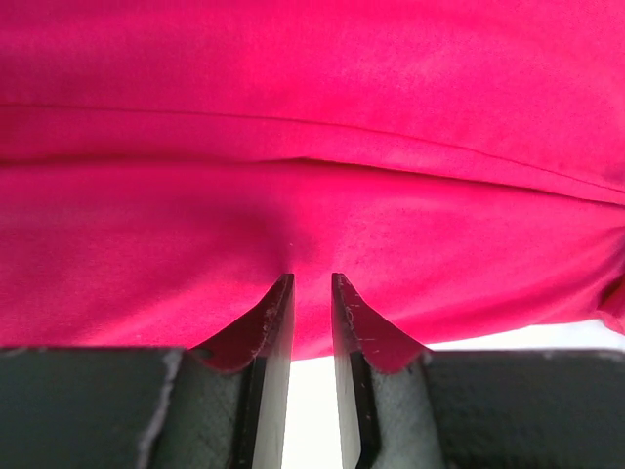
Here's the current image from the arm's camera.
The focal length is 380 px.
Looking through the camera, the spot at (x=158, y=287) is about 13.4cm away.
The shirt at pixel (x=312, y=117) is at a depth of 12.2cm.
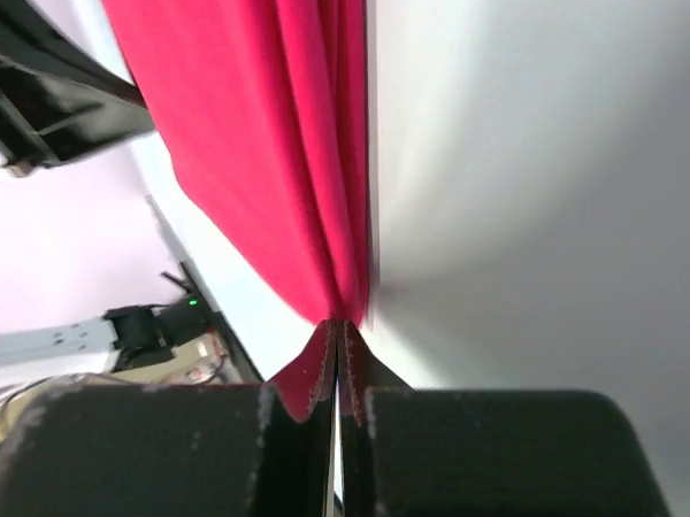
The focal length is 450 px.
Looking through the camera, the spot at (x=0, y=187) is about 71.1cm away.
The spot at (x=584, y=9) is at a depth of 7.6cm.
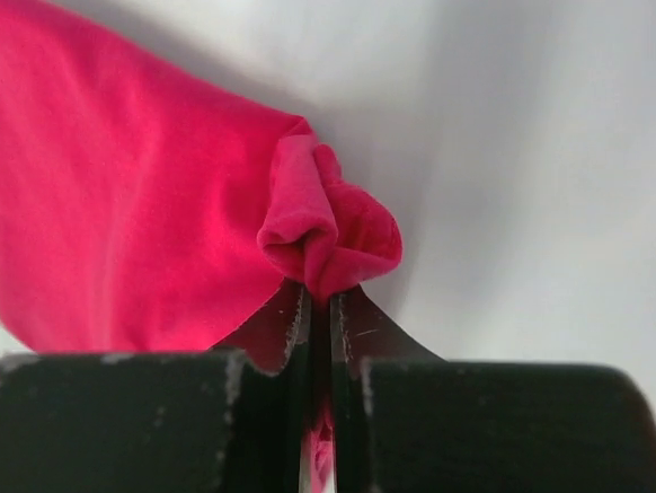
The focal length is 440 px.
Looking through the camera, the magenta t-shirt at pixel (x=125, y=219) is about 18.5cm away.
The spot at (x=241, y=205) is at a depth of 17.2cm.
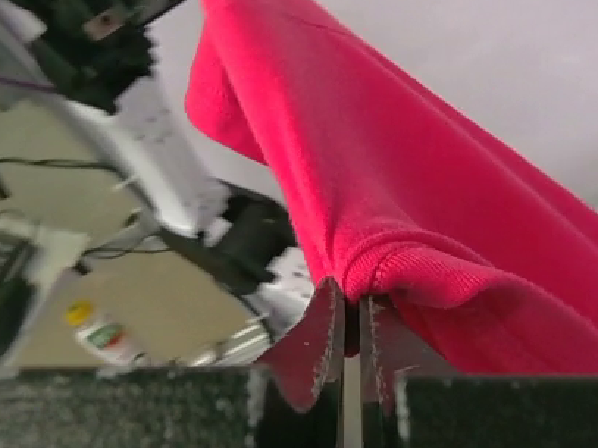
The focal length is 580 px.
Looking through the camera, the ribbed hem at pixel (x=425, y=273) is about 14.0cm away.
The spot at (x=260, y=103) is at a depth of 19.5cm.
